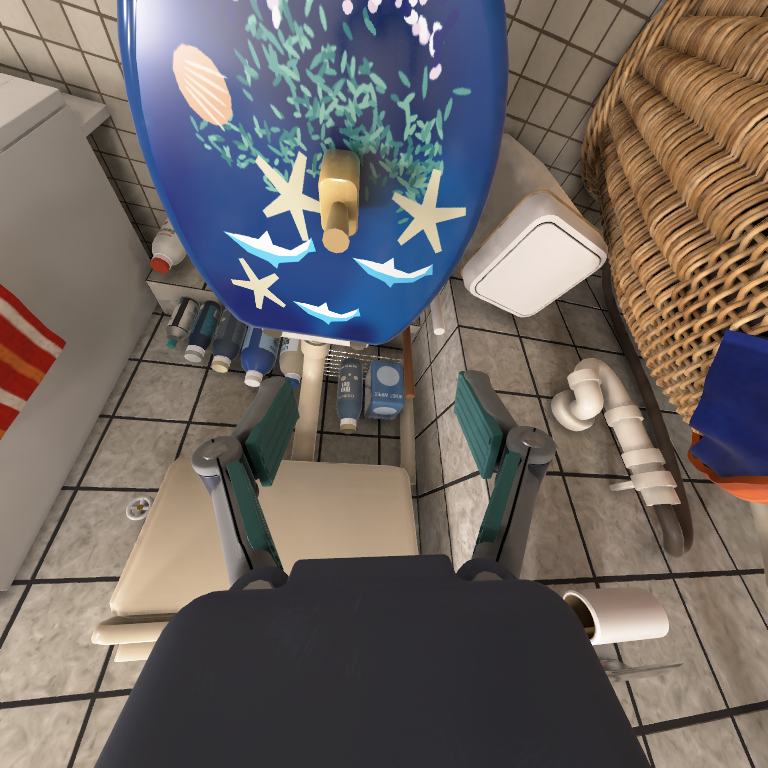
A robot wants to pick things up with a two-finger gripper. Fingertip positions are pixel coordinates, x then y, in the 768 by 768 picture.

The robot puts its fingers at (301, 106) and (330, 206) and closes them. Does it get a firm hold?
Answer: No

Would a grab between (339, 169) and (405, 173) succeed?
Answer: No

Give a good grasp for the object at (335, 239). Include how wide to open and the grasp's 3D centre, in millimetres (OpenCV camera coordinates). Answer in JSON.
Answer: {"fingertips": [[313, 215], [363, 220]], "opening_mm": 43, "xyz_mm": [-39, -144, 246]}

